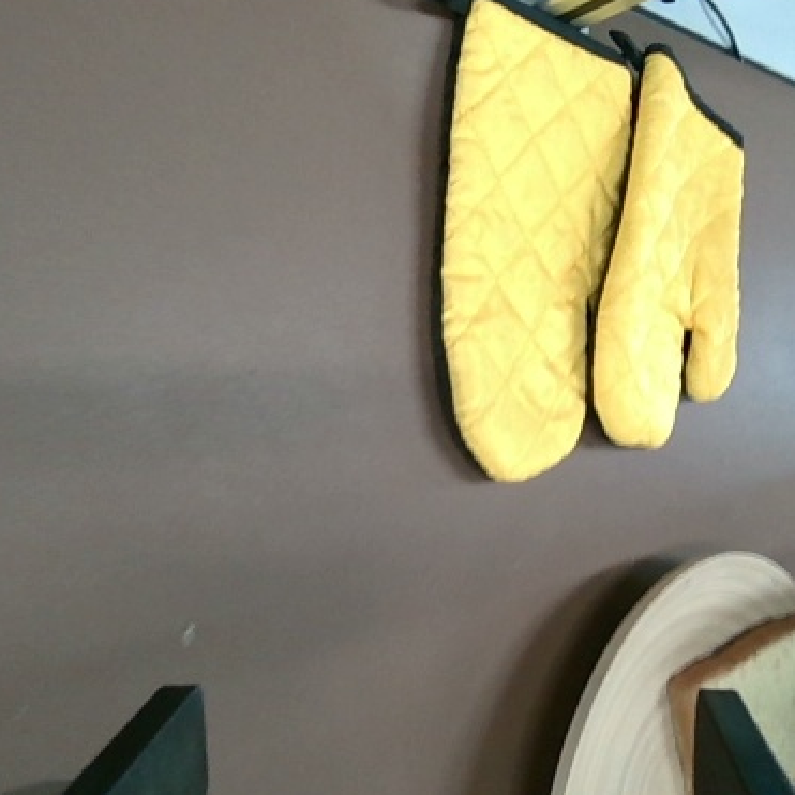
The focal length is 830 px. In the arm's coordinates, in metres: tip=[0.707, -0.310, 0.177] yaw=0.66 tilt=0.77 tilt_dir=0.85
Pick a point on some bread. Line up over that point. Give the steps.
Bread: pixel (787, 665)
Going straight down, the gripper lands at: (132, 622)
Error right in the image ≈ 0.385 m
Error up in the image ≈ -0.078 m
Image right, in the arm's axes = (cos(yaw), sin(yaw)) = (cos(0.66), sin(0.66)) = (0.790, 0.613)
Image up, in the arm's axes = (-sin(yaw), cos(yaw)) = (-0.613, 0.790)
Move = error right × image right + error up × image up = 0.385 × (0.790, 0.613) + (-0.078) × (-0.613, 0.790) = (0.352, 0.174) m
Target = tip + move = (0.707, -0.310) + (0.352, 0.174) = (1.059, -0.136) m
Length of the move = √(0.352² + 0.174²) = 0.393 m
Already lined up (within 0.02 m)? 0.393 ≥ 0.02, so no
